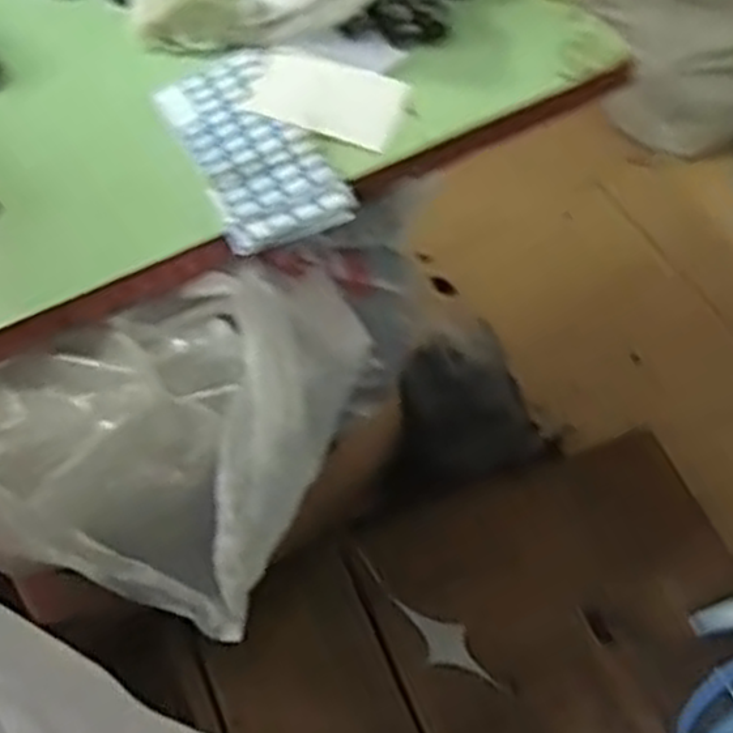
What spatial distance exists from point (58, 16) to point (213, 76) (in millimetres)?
209

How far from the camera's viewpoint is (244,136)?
101.5cm

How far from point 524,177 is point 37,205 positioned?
0.990 m

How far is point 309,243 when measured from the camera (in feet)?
3.440

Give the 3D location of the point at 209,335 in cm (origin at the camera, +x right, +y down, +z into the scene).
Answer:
(-15.4, -3.1, 97.4)

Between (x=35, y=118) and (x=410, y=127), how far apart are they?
1.311ft

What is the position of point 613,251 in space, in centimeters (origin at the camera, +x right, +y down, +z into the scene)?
(43.7, -20.6, 180.7)

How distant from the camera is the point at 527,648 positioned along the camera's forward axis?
1.500 m

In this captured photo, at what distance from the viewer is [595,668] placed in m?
1.455

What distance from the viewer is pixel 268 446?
0.949 meters

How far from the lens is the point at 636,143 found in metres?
1.967

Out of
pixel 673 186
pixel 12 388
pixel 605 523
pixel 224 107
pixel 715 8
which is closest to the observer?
pixel 12 388

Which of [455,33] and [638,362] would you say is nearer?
[455,33]

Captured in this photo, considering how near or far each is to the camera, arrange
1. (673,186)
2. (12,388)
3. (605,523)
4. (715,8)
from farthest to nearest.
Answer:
(673,186) → (715,8) → (605,523) → (12,388)

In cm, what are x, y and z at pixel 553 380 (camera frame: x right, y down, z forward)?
(33.5, 2.4, 184.3)

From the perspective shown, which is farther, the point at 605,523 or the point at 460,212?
the point at 460,212

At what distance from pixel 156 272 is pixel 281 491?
9.71 inches

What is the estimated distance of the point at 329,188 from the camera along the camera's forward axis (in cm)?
98.1

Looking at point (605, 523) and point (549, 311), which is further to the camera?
point (549, 311)

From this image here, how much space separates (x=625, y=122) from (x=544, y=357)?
0.500m

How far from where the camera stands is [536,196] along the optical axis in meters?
1.795

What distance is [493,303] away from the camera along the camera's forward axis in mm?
1859

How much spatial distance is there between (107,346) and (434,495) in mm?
796
